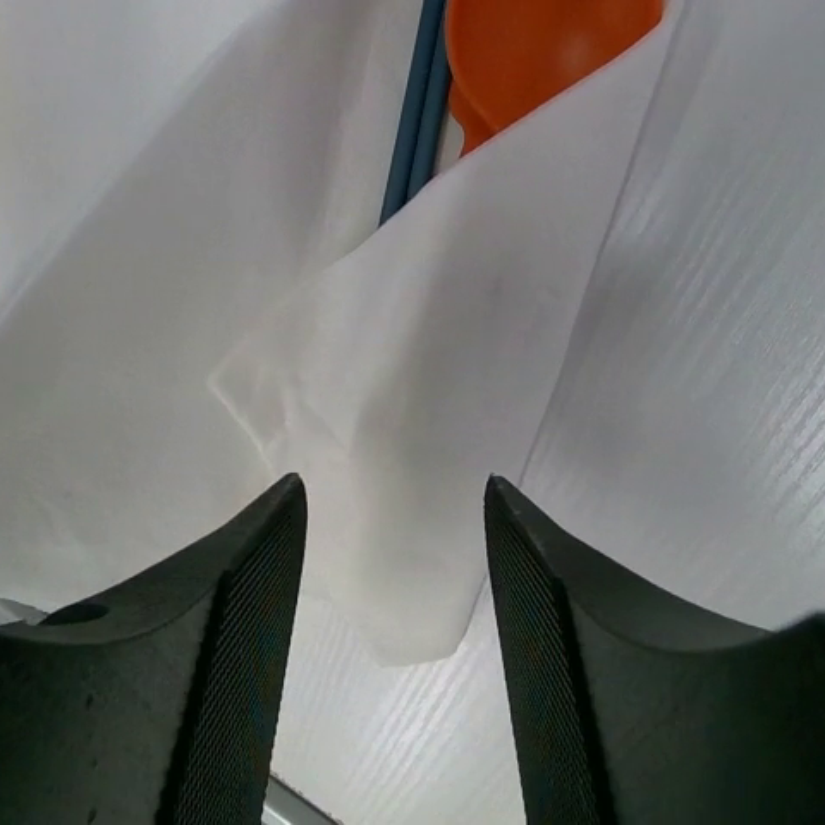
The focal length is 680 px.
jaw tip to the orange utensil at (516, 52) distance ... 10.1 centimeters
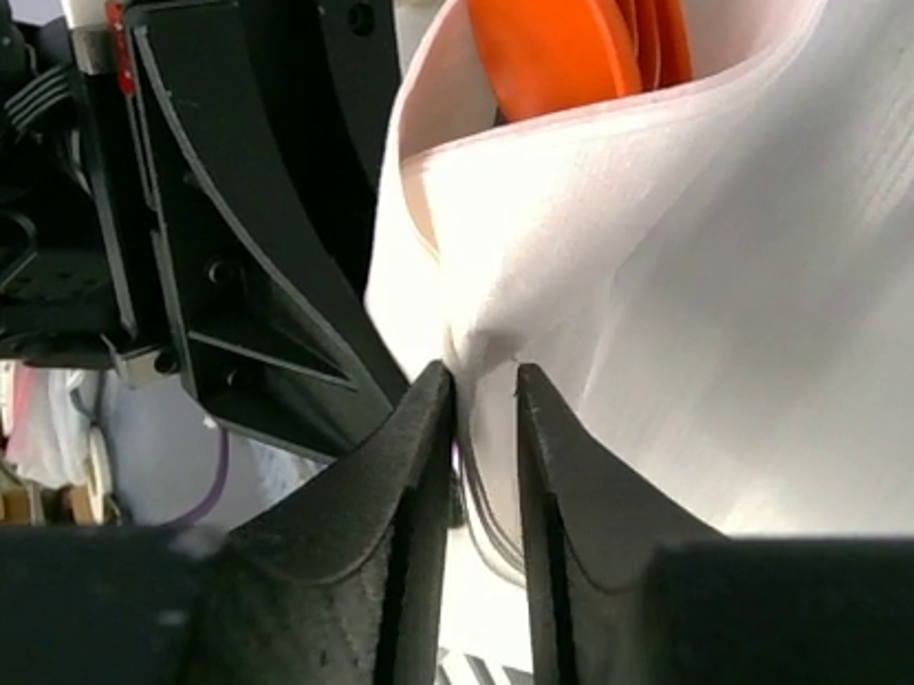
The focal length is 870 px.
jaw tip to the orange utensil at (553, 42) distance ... 6.1 centimeters
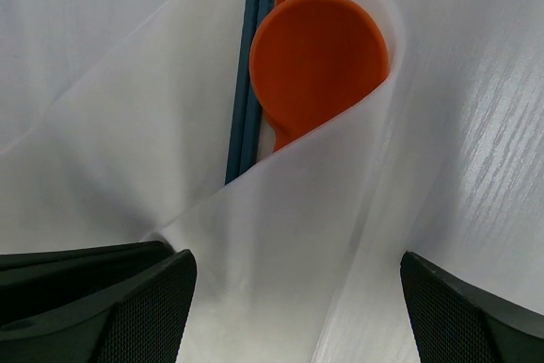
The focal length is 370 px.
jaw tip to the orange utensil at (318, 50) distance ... 7.9 centimeters
